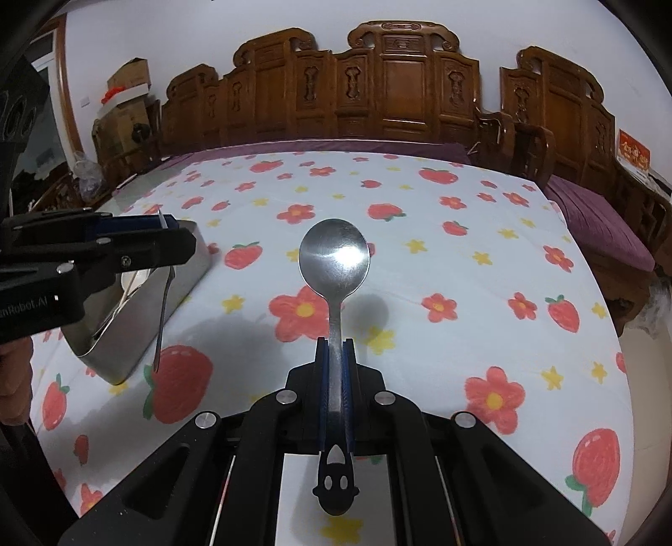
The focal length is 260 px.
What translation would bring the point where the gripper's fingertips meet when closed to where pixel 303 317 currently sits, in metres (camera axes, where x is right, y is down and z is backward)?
(-0.029, -0.006, -0.101)

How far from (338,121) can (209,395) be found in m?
1.26

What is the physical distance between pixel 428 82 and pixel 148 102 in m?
2.09

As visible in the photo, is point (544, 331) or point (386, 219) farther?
point (386, 219)

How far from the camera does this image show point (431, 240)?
0.969 ft

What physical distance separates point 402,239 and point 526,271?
0.527 feet

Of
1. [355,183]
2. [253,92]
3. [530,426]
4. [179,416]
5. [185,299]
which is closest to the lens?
[530,426]

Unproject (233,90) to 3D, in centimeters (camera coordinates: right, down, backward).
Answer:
(-60.3, -114.8, -113.7)

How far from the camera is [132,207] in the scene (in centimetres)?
53.1

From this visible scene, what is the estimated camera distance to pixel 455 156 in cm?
83.8

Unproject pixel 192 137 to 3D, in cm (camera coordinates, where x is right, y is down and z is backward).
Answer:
(-97.5, -100.4, -138.0)

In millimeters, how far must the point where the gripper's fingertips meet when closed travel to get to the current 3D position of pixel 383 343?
85

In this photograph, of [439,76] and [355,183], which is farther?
[439,76]

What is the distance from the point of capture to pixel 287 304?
0.24 metres

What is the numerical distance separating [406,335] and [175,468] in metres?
0.19

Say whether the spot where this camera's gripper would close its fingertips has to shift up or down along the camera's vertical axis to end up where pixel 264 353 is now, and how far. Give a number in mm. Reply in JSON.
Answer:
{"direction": "down", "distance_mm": 22}

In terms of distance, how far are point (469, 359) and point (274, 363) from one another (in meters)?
0.16

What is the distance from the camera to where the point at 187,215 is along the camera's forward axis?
1.363 ft

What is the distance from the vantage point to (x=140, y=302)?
199mm

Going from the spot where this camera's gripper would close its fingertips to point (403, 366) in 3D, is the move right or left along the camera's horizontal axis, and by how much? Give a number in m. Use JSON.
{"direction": "right", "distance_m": 0.052}

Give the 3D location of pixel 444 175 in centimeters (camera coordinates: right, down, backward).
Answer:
(21.8, -21.3, -44.7)

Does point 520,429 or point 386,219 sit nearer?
point 520,429

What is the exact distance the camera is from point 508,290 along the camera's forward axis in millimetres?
229

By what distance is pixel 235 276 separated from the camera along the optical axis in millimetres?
278

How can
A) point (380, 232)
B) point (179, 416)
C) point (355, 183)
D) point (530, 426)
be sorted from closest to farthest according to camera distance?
1. point (530, 426)
2. point (179, 416)
3. point (380, 232)
4. point (355, 183)

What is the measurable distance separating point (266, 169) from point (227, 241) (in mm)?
284

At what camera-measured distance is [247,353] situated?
207 mm
